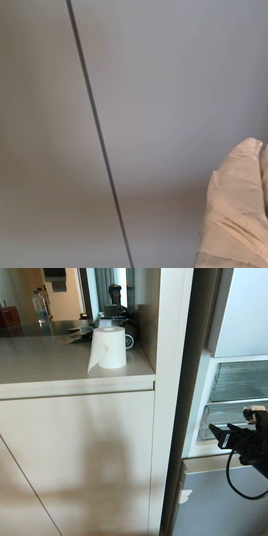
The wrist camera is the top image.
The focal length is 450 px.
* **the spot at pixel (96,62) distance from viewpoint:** 44.7 cm.
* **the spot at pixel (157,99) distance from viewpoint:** 47.8 cm.
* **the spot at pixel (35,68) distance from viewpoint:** 44.7 cm.
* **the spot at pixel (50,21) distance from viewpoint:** 42.0 cm.
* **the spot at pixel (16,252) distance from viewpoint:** 61.1 cm.
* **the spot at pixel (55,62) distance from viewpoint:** 44.4 cm.
